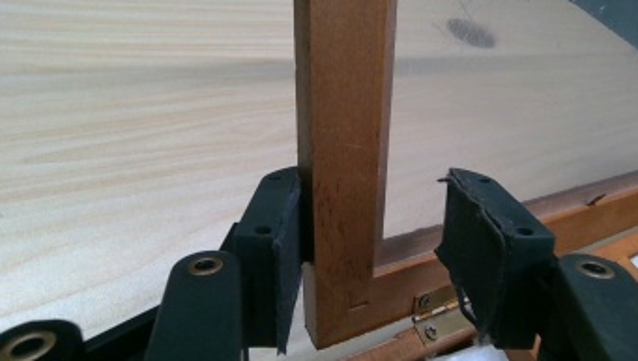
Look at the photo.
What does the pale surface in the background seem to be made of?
light-coloured wood
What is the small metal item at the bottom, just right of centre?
a brass-coloured hinge
How far does the hinges at (x=433, y=305) sit from the post at (x=345, y=126) in inches? No need to be exact. Digits only.
2
Based on this photo, what's the distance between the surface at (x=29, y=79) and the surface at (x=141, y=19) in inches? No need to be exact. Digits only.
3
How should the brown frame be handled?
Grip its edge gently and move it slowly so the part that swings isn't strained.
